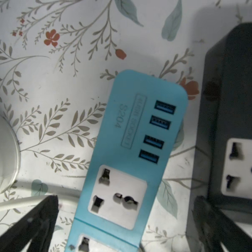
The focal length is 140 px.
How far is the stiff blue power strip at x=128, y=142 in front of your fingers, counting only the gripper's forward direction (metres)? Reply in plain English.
Close to 0.014m.
